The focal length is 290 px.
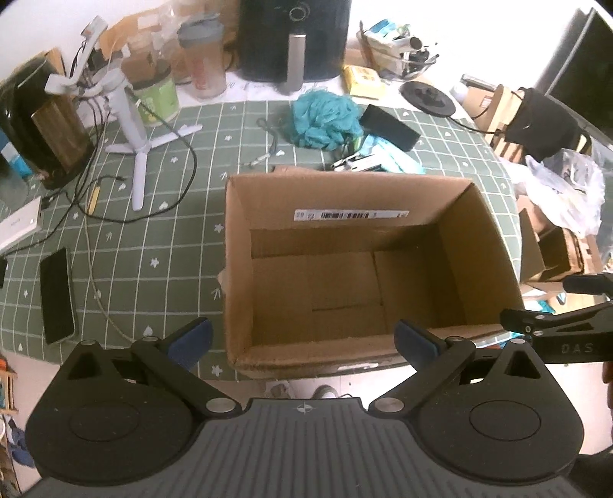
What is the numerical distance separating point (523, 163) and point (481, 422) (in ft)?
3.00

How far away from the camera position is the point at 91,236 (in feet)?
1.25

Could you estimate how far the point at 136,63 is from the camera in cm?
35.2

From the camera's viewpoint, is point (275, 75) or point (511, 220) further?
point (275, 75)

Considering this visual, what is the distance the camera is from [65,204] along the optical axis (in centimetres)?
39.8

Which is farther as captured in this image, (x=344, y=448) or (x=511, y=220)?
(x=511, y=220)

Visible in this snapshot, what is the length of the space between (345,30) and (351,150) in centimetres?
31.9

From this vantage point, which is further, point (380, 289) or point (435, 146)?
point (435, 146)

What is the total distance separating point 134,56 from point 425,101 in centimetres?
65.1

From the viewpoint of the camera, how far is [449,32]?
0.67 meters

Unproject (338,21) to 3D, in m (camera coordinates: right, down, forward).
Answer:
(0.072, -0.489, 0.445)

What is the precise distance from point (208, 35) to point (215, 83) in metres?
0.12

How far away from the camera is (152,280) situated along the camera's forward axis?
1.191ft

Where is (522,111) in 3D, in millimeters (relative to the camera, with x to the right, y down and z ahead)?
(584, -385, 520)

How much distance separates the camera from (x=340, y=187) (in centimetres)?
26.4

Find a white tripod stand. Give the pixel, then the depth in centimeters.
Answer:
(134, 130), 38.0 centimeters

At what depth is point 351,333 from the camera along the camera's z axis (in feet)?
1.15

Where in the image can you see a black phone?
(58, 295)

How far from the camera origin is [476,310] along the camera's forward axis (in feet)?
0.90
